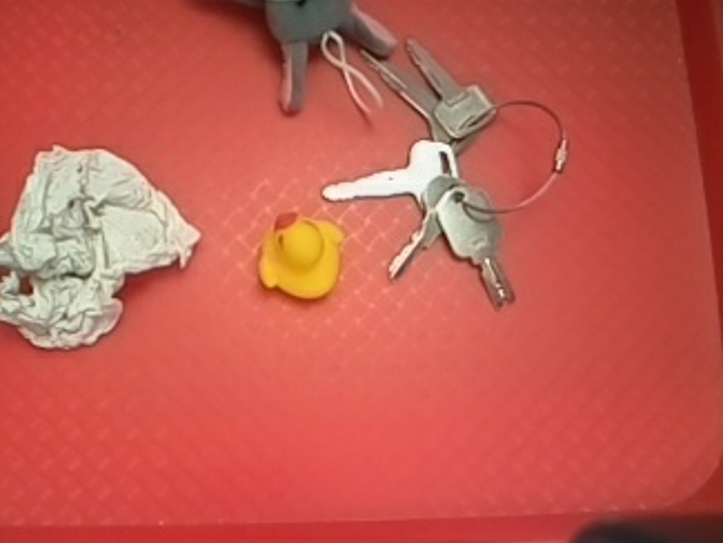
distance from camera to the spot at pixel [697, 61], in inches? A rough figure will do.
roughly 13 inches
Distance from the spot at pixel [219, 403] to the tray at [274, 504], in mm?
roughly 44 millimeters
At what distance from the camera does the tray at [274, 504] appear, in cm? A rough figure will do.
roughly 27 centimeters
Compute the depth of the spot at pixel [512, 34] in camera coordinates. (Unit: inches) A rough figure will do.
roughly 13 inches
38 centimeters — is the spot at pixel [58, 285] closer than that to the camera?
yes
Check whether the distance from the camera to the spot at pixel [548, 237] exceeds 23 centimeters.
yes
